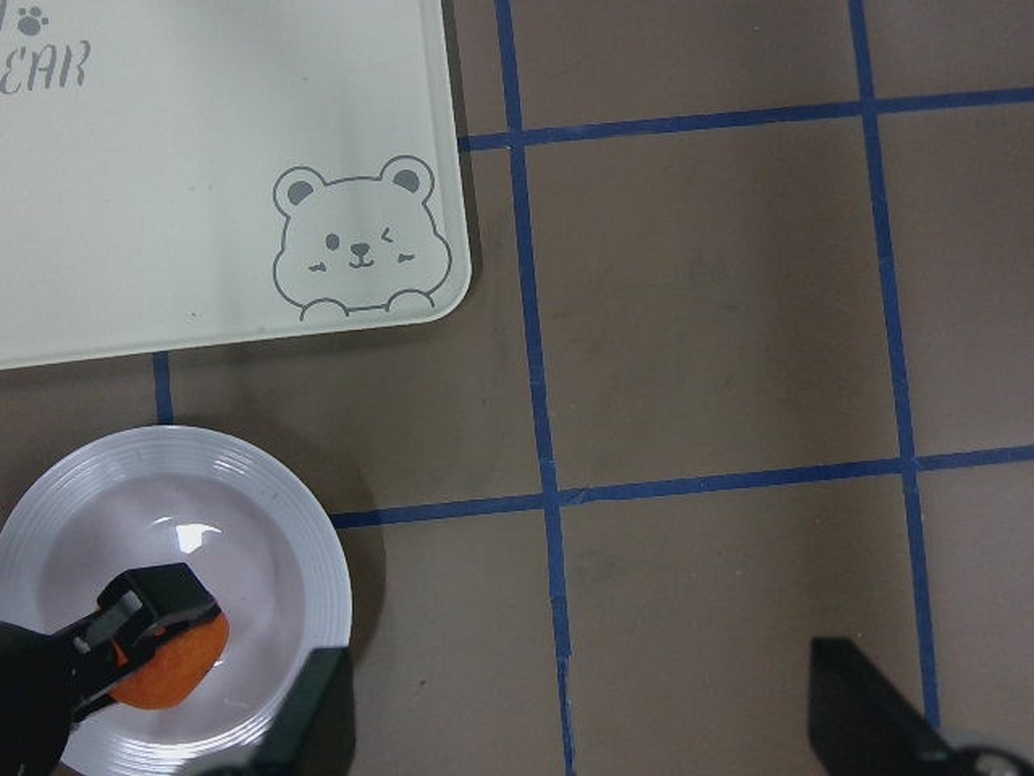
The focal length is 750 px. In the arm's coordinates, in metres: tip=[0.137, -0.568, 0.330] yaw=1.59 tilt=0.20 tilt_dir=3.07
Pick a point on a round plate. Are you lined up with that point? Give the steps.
Round plate: at (163, 493)
Going straight down, the gripper lands at: (534, 521)
Gap right in the image: about -0.231 m
Gap up in the image: about 0.025 m
Image right, in the arm's axes = (cos(yaw), sin(yaw)) = (cos(1.59), sin(1.59)) = (-0.019, 1.000)
Image up, in the arm's axes = (-sin(yaw), cos(yaw)) = (-1.000, -0.019)
Move = gap right * image right + gap up * image up = -0.231 * (-0.019, 1.000) + 0.025 * (-1.000, -0.019) = (-0.021, -0.231) m
New position = tip + move = (0.137, -0.568) + (-0.021, -0.231) = (0.116, -0.799) m
Length of the move = sqrt((-0.021)^2 + (-0.231)^2) = 0.232 m
Lined up (within 0.02 m)? 0.232 >= 0.02, so no
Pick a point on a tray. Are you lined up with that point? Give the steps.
Tray: at (231, 170)
Going straight down, the gripper lands at: (534, 521)
Gap right in the image: about -0.191 m
Gap up in the image: about 0.234 m
Image right, in the arm's axes = (cos(yaw), sin(yaw)) = (cos(1.59), sin(1.59)) = (-0.019, 1.000)
Image up, in the arm's axes = (-sin(yaw), cos(yaw)) = (-1.000, -0.019)
Move = gap right * image right + gap up * image up = -0.191 * (-0.019, 1.000) + 0.234 * (-1.000, -0.019) = (-0.230, -0.195) m
New position = tip + move = (0.137, -0.568) + (-0.230, -0.195) = (-0.093, -0.763) m
Length of the move = sqrt((-0.230)^2 + (-0.195)^2) = 0.302 m
Lined up (within 0.02 m)? 0.302 >= 0.02, so no
